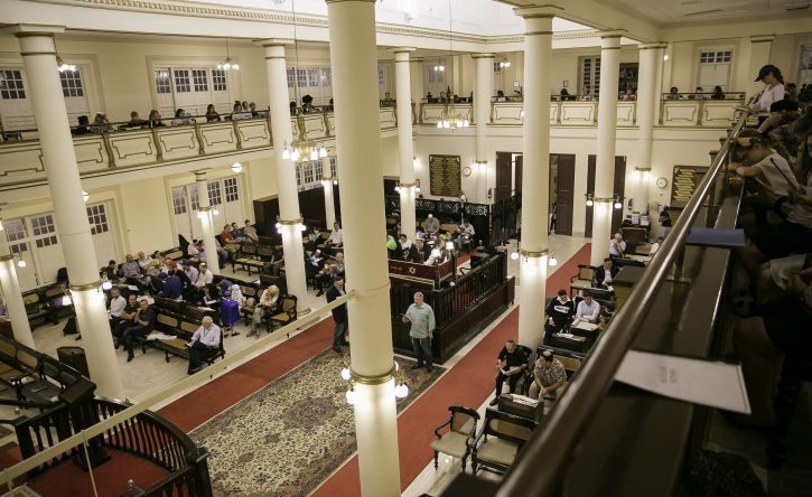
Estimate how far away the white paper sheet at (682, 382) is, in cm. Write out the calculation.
Edges: (616, 370), (749, 400)
Physical span ≈ 27.6 cm
Apparent span = √((749 - 616)² + (400 - 370)²) = 136 px
Focal length ≈ 570 px
Depth = focal length · physical span / apparent span = 570 · 27.6 / 136 = 115.7 cm
